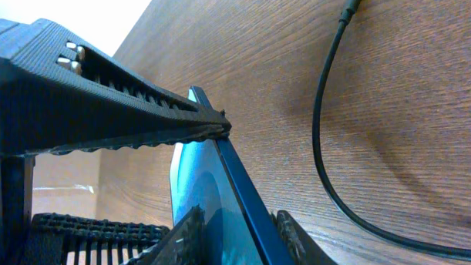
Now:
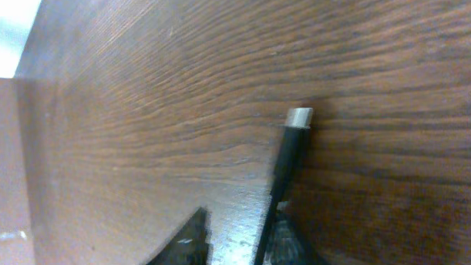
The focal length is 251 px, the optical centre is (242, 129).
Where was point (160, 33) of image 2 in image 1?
out of view
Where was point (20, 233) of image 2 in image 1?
[89, 187]
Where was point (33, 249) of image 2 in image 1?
[96, 203]
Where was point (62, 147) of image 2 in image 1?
hidden
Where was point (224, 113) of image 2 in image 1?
[303, 10]
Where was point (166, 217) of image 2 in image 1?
[247, 98]
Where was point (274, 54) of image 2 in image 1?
out of view
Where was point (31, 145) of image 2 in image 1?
hidden
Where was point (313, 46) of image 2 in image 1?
out of view
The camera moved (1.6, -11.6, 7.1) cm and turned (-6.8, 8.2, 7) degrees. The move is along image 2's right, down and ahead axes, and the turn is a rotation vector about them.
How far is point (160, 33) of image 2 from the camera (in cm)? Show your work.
Match in image 1: out of view, so can't triangulate
Depth by eye: about 15.6 cm
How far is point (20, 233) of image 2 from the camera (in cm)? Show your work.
Match in image 1: (89, 187)
Lens distortion: small
Without the rotation = (89, 187) rotated by (6.8, -8.2, -7) degrees = (47, 182)
Disparity in y = 182 - 233 = -51 px
Pixels from centre = 182 - 129 = 53 px
Depth = (focal length * move down - pixels from centre * move ahead) / disparity = (251 * (-11.6) - 53 * 7.1) / (-51) = (-2911.6 - 376.3) / (-51) = -3287.9 / (-51) = 64.5 cm
